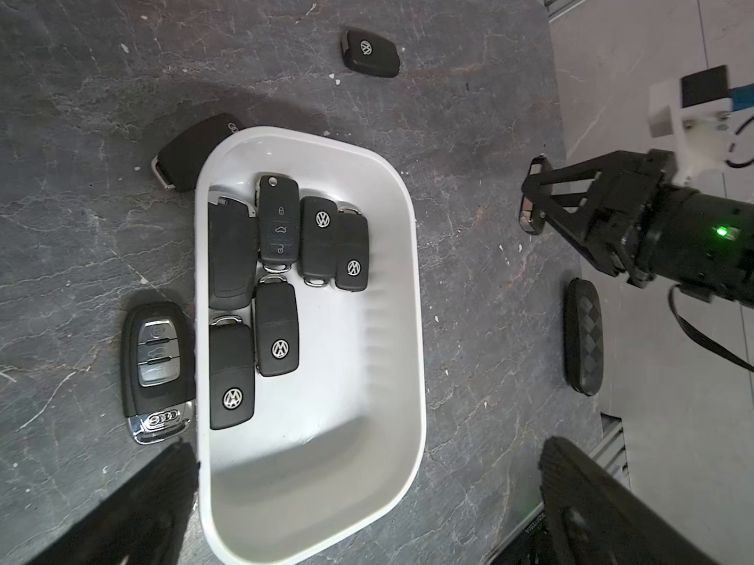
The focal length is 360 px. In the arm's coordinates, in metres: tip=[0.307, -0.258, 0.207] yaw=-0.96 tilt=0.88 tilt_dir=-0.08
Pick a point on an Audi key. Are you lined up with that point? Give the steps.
Audi key: pixel (159, 367)
Where the gripper would land if it went straight down: (205, 385)
Offset right in the image ~ -0.026 m
Offset up in the image ~ 0.011 m
Image right, in the arm's axes = (cos(yaw), sin(yaw)) = (cos(-0.96), sin(-0.96)) = (0.574, -0.819)
Image up, in the arm's axes = (-sin(yaw), cos(yaw)) = (0.819, 0.574)
Move = offset right * image right + offset up * image up = -0.026 * (0.574, -0.819) + 0.011 * (0.819, 0.574) = (-0.006, 0.028) m
Target = tip + move = (0.307, -0.258) + (-0.006, 0.028) = (0.301, -0.230) m
Length of the move = sqrt((-0.006)**2 + 0.028**2) = 0.029 m
Lined up (within 0.02 m)? 0.029 >= 0.02, so no
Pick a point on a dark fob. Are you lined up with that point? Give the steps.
Dark fob: pixel (195, 150)
Where the gripper would land if it went straight down: (205, 385)
Offset right in the image ~ -0.017 m
Offset up in the image ~ 0.144 m
Image right, in the arm's axes = (cos(yaw), sin(yaw)) = (cos(-0.96), sin(-0.96)) = (0.574, -0.819)
Image up, in the arm's axes = (-sin(yaw), cos(yaw)) = (0.819, 0.574)
Move = offset right * image right + offset up * image up = -0.017 * (0.574, -0.819) + 0.144 * (0.819, 0.574) = (0.108, 0.097) m
Target = tip + move = (0.307, -0.258) + (0.108, 0.097) = (0.415, -0.161) m
Length of the move = sqrt(0.108**2 + 0.097**2) = 0.145 m
Lined up (within 0.02 m)? 0.145 >= 0.02, so no
